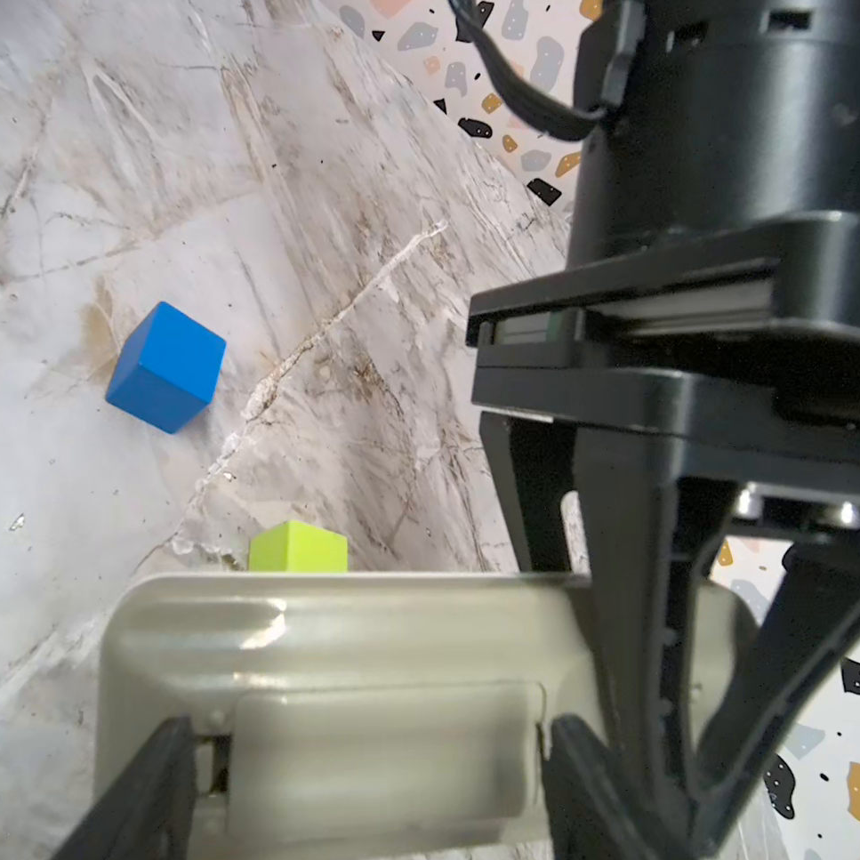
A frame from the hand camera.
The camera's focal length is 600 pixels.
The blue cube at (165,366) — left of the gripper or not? yes
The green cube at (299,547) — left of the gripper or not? yes
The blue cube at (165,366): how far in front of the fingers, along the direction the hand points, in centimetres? Looks like 13.7 centimetres.
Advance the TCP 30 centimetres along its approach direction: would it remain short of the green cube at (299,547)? no
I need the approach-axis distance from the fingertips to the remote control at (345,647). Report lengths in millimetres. I'd say 13 millimetres.
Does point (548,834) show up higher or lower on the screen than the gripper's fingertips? Point (548,834) is lower in the image.
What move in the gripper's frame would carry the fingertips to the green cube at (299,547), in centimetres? It's 2.6 centimetres left, 6.0 centimetres down and 12.0 centimetres forward.
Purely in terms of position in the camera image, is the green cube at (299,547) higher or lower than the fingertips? The green cube at (299,547) is higher in the camera image.
